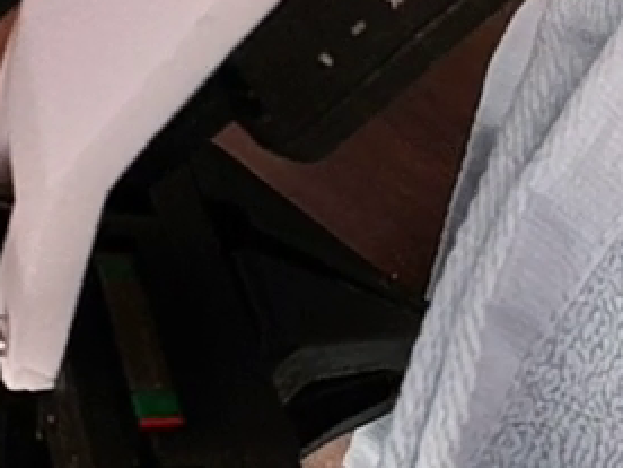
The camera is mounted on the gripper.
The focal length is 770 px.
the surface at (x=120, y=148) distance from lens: 7.6 cm
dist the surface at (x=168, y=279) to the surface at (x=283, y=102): 3.4 cm
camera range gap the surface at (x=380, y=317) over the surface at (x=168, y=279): 3.6 cm
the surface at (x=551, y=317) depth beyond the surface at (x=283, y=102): 4.3 cm
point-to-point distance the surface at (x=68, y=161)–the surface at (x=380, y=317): 8.0 cm
